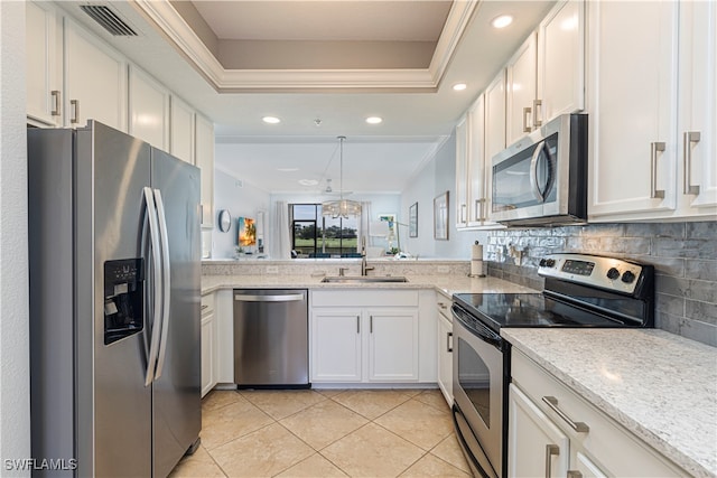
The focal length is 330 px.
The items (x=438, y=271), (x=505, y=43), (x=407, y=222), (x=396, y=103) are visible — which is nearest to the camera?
(x=505, y=43)

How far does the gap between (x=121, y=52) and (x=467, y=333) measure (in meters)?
2.44

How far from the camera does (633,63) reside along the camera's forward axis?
1.05 m

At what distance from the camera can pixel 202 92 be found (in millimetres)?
2338

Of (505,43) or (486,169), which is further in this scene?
(486,169)

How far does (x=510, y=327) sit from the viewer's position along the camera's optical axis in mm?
1322

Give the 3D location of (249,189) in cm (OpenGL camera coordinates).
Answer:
(-264, 119, -794)

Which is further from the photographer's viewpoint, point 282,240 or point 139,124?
point 282,240

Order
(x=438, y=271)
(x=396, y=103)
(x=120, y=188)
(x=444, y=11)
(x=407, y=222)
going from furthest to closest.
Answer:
(x=407, y=222) > (x=438, y=271) > (x=396, y=103) > (x=444, y=11) > (x=120, y=188)

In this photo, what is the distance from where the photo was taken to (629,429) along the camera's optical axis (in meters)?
0.69

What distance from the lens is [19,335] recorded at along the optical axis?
99 cm

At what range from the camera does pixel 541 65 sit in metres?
1.58

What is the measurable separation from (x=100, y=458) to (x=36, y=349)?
445mm

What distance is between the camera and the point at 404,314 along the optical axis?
2.63 meters

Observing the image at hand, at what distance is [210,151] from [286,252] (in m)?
6.93

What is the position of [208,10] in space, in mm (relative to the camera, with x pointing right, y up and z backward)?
(-945, 1443, -2076)

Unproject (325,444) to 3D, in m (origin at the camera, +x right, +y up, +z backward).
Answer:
(-0.20, -1.24, -1.97)

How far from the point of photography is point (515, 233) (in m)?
2.48

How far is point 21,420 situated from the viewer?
3.23 ft

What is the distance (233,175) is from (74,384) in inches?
240

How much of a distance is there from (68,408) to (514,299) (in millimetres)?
2034

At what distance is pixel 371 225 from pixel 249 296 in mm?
7406

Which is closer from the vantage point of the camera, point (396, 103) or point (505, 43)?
point (505, 43)
